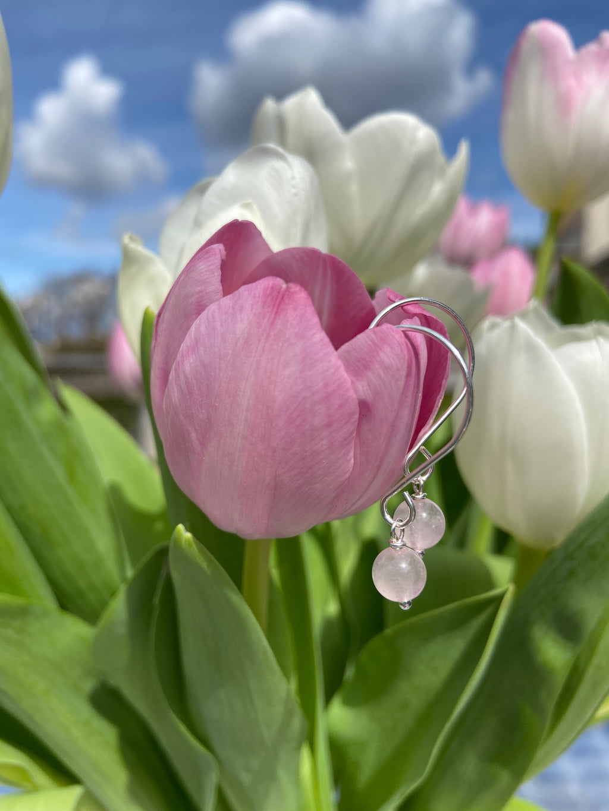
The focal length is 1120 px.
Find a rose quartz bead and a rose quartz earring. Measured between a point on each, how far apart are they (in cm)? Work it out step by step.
Rose quartz bead: pixel (422, 524), depth ~ 13.4 cm
Rose quartz earring: pixel (417, 508), depth ~ 13.6 cm
Difference in the image plane ~ 0.2 cm
Depth difference = 13.6 - 13.4 = 0.2 cm
Distance = sqrt(difference in the image plane**2 + depth difference**2) = sqrt(0.2**2 + 0.2**2) = 0.3 cm
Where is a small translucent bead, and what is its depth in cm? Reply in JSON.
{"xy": [399, 574], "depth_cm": 13.0}
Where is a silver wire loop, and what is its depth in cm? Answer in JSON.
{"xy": [449, 411], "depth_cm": 12.4}
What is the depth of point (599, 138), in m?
0.197
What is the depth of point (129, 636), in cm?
13.9
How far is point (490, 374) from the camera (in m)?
0.153
